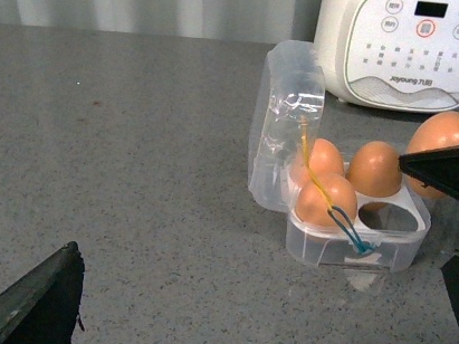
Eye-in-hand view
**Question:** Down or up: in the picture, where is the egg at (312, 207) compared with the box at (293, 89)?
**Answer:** down

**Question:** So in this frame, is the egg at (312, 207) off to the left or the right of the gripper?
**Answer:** right

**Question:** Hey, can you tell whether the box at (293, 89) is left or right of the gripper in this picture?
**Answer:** right

